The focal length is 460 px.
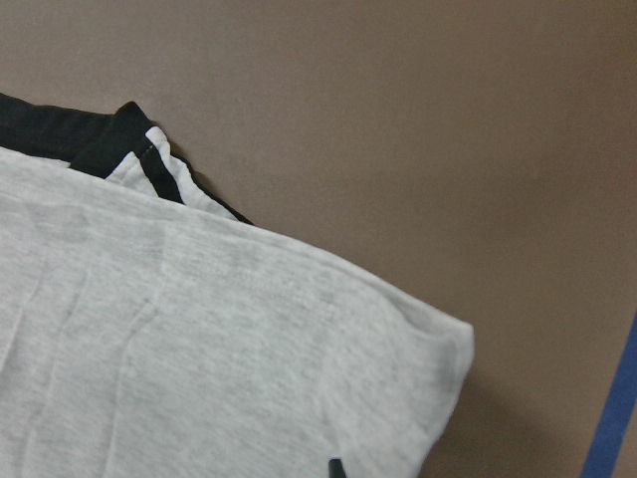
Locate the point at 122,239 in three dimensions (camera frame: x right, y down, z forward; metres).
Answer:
(-0.094, 0.001, 0.219)

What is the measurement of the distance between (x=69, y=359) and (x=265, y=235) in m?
0.110

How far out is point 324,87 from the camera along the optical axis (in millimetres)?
221

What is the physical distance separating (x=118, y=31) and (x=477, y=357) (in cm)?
24.4

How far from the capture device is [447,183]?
0.666 feet

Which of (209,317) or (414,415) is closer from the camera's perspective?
(414,415)

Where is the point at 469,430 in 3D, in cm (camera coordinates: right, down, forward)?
(6.0, 7.7, 18.4)

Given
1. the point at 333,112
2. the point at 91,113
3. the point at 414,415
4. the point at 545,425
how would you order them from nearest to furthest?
the point at 414,415 → the point at 545,425 → the point at 333,112 → the point at 91,113

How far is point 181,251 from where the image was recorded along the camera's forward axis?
0.211m

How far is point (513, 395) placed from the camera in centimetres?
18.4

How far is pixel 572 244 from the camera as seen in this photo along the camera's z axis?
0.190 metres

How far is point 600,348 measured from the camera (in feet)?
0.594

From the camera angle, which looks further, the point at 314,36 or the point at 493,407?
the point at 314,36

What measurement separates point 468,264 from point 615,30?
12.5 cm

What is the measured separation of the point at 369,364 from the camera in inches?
6.67

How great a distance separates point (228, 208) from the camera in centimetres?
21.7

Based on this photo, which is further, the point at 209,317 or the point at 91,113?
the point at 91,113

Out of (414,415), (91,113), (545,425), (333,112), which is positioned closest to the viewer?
(414,415)

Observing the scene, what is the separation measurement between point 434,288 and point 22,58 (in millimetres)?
255

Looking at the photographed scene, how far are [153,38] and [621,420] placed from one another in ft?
0.909

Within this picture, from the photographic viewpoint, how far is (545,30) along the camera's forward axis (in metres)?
0.209

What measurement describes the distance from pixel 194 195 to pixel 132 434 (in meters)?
0.110

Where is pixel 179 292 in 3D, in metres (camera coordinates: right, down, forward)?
(-0.064, 0.025, 0.209)
